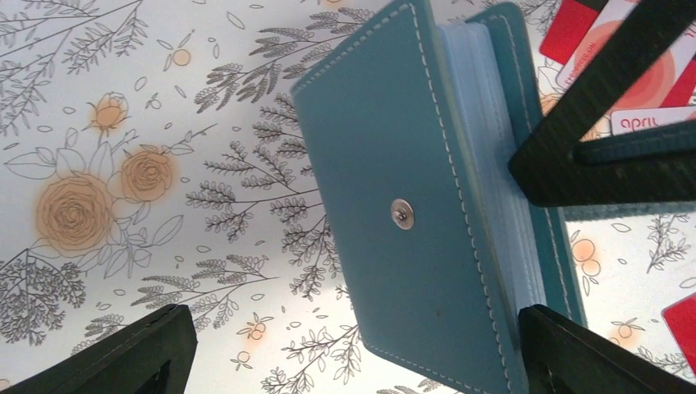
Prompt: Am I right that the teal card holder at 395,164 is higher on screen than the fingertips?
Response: Yes.

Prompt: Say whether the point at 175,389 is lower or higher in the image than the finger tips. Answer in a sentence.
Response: The point at 175,389 is lower in the image.

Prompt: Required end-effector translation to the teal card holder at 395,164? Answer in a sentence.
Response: The gripper-frame move from the fingertips to the teal card holder at 395,164 is 11 mm right, 37 mm up and 24 mm forward.

